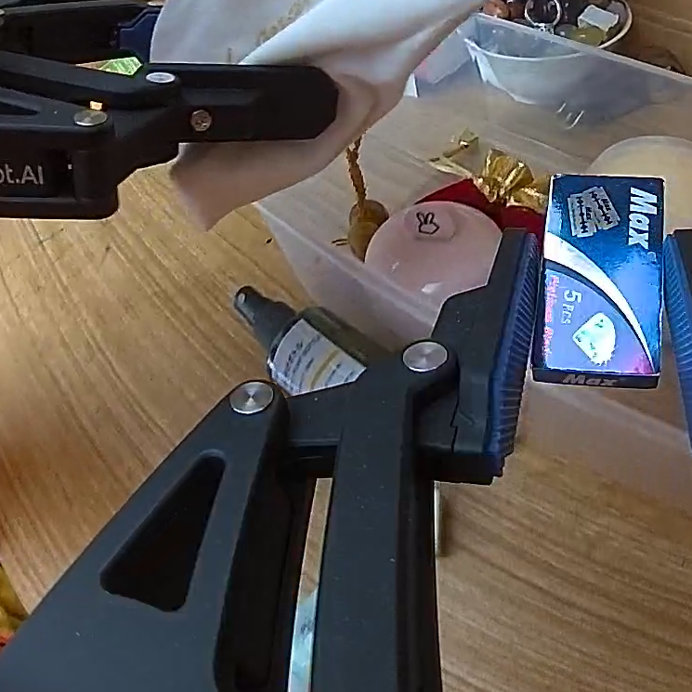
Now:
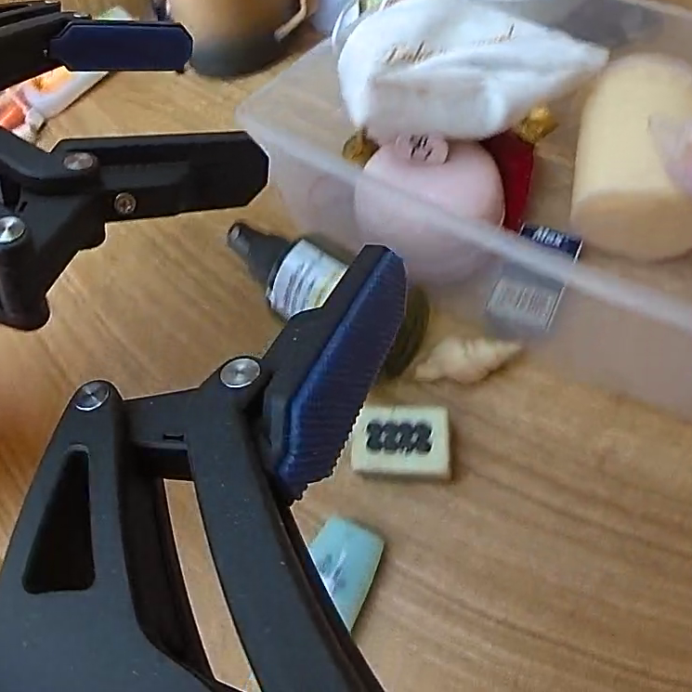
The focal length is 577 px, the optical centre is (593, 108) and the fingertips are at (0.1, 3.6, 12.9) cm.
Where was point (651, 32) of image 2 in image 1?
[672, 94]
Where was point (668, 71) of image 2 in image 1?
[681, 152]
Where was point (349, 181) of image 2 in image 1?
[350, 259]
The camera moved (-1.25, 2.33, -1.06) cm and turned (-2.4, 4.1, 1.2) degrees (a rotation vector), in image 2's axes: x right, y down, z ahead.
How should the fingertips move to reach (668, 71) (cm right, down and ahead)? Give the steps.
Same point in image 1: (681, 152)
Lens distortion: small
With the camera's turn undone = (681, 152) rotated by (2.4, -4.1, -1.2) degrees = (640, 126)
Parallax in y = 126 − 71 = 55 px
Pixels from centre = 126 − 108 = 18 px
Depth = (focal length × move down − pixels from centre × move ahead) ÷ parallax = (577 × 2.33 − 18 × (-1.06)) ÷ 55 = (1344.41 − (-19.08)) ÷ 55 = 1363.49 ÷ 55 = 24.8 cm
Right of the camera = (x − centre x) × depth ÷ focal length = (668 − 593) × 24.8 ÷ 577 = 3.2 cm
Down from the camera = (y − centre y) × depth ÷ focal length = (71 − 108) × 24.8 ÷ 577 = -1.6 cm
Offset = (right, down, depth) − fingertips = (3.2, -1.6, 24.8) − (0.1, 3.6, 12.9) = (3.1, -5.2, 11.9) cm
Between the fingers? no
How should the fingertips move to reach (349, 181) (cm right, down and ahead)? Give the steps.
Same point in image 1: (350, 259)
Lens distortion: too large to triangulate
Estimated depth ≈ 18.0 cm
Right of the camera ≈ -8.1 cm
Down from the camera ≈ 2.4 cm
Offset = (right, down, depth) − fingertips = (-8.1, 2.4, 18.0) − (0.1, 3.6, 12.9) = (-8.2, -1.2, 5.1) cm
Between the fingers? no
